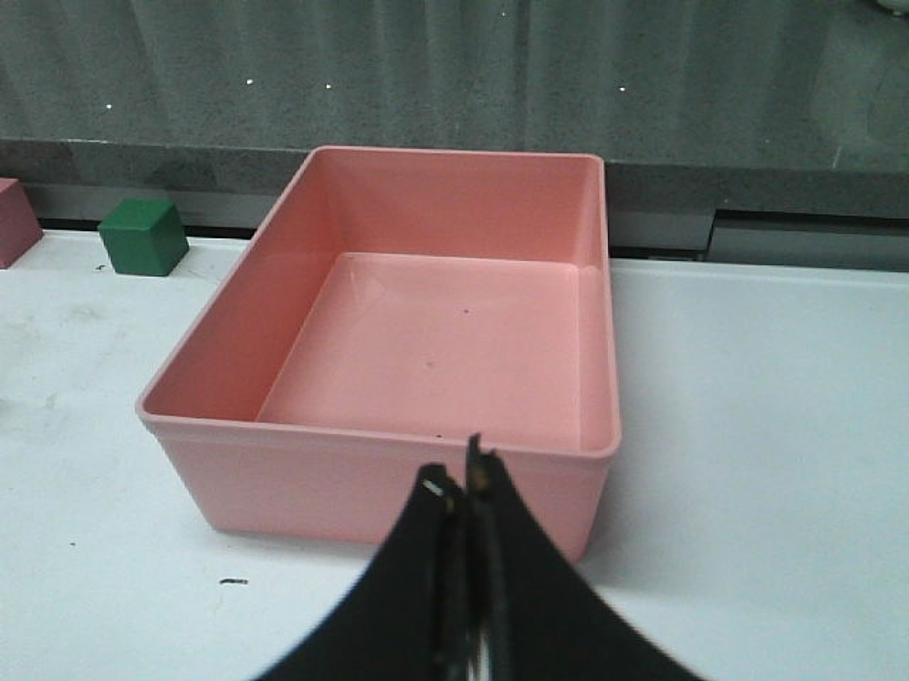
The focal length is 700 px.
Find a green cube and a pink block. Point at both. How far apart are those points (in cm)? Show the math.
Green cube: at (144, 237), depth ≈ 59.7 cm
Pink block: at (23, 234), depth ≈ 65.6 cm
Difference in the image plane ≈ 13.7 cm
Depth difference = 65.6 - 59.7 = 5.9 cm
Distance = sqrt(difference in the image plane^2 + depth difference^2) = sqrt(13.7^2 + 5.9^2) = 14.9 cm
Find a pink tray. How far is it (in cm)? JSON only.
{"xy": [412, 305], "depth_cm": 57.4}
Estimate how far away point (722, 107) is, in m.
0.64
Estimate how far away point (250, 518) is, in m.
0.40
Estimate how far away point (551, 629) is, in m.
0.07
